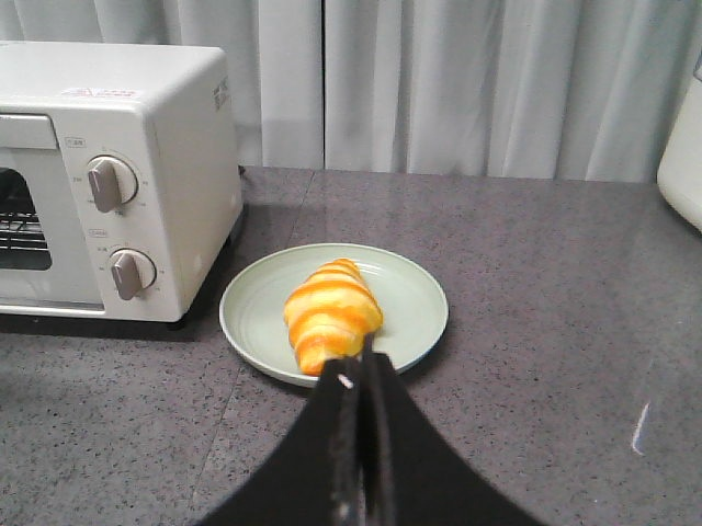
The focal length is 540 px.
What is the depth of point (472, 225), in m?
0.659
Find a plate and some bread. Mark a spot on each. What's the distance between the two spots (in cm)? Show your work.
Plate: at (412, 301), depth ≈ 50.1 cm
Bread: at (332, 309), depth ≈ 43.0 cm
Gap across the image ≈ 7.2 cm
Depth gap = 50.1 − 43.0 = 7.1 cm
Straight-line distance = √(gap across the image² + depth gap²) = √(7.2² + 7.1²) = 10.1 cm
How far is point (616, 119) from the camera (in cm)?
73.2
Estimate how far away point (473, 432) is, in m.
0.386
